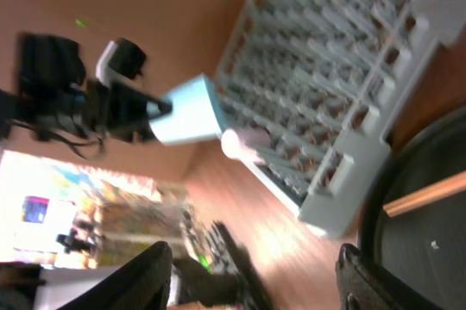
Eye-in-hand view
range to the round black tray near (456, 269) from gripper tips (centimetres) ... 32.2
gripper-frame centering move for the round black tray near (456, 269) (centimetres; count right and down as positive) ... [22.4, 17.1]
